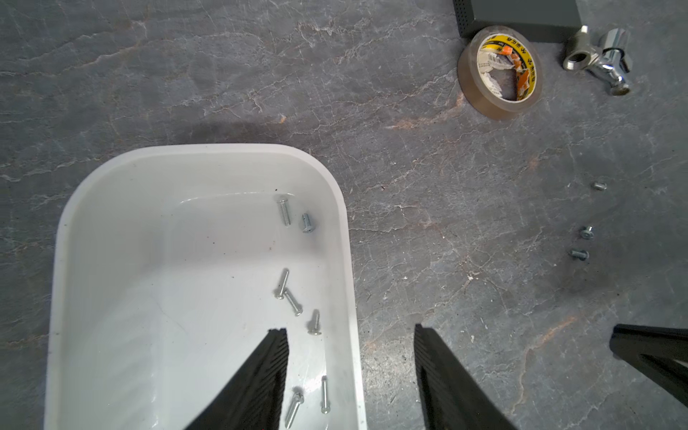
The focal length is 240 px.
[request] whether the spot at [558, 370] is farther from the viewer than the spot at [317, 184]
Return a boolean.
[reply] true
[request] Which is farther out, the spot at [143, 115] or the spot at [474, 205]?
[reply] the spot at [474, 205]
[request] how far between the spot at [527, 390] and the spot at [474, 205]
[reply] 0.180 metres
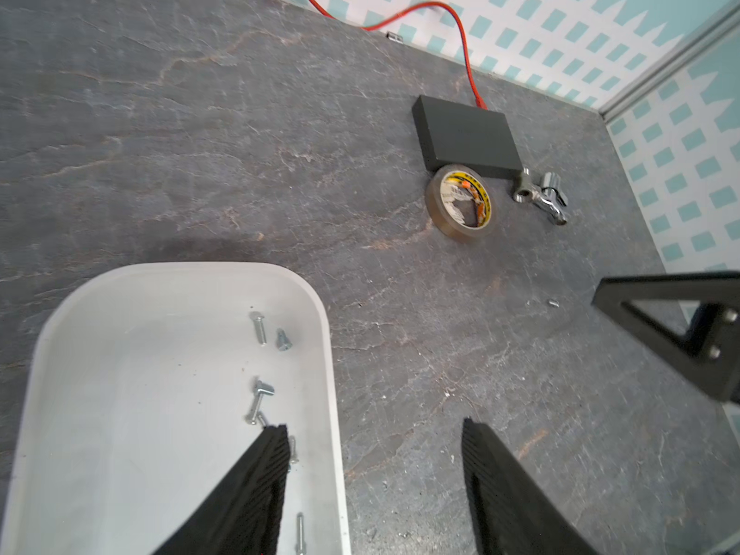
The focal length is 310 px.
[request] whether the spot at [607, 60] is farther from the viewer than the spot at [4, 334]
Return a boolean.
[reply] true
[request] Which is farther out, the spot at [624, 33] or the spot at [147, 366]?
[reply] the spot at [624, 33]
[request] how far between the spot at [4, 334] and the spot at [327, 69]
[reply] 0.399 metres
